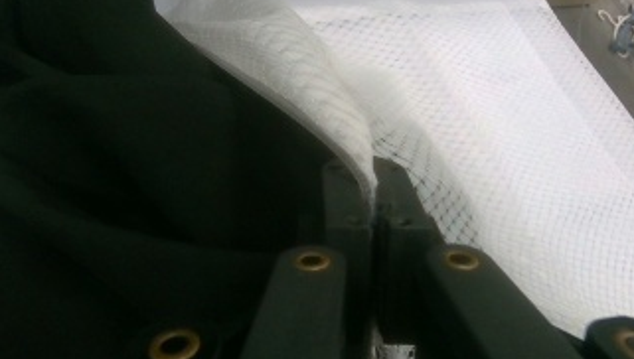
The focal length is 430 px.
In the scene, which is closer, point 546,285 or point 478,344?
point 478,344

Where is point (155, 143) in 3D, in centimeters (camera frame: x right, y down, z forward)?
(-4.8, -1.1, 12.8)

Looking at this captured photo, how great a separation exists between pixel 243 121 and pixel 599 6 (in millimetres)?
2014

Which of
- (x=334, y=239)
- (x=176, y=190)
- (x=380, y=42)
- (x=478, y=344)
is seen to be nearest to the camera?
(x=478, y=344)

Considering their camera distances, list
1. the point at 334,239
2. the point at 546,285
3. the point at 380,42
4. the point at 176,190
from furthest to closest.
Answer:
the point at 380,42 → the point at 546,285 → the point at 176,190 → the point at 334,239

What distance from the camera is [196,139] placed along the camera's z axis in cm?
13.5

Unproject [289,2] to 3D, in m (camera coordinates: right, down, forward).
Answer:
(-0.019, -0.123, 0.293)

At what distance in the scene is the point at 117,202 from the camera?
14.2 centimetres

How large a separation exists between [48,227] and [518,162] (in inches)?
10.70

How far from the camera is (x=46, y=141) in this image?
0.136 metres

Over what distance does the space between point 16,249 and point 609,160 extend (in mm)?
364

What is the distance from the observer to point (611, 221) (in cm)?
29.2

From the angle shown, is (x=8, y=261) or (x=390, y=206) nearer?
(x=390, y=206)

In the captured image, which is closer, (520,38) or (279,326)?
(279,326)

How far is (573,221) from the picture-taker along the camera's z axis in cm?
28.2

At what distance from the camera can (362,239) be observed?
0.080 m

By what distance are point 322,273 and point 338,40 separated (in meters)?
0.250

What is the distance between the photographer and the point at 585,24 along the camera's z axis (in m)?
1.592

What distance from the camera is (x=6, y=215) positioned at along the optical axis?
134 millimetres

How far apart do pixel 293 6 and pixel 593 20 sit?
1.793m

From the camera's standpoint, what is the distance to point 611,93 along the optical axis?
354 mm

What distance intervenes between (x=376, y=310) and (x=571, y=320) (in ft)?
0.729

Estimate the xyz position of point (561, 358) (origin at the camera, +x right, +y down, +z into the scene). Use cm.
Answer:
(2.9, 2.1, 5.0)
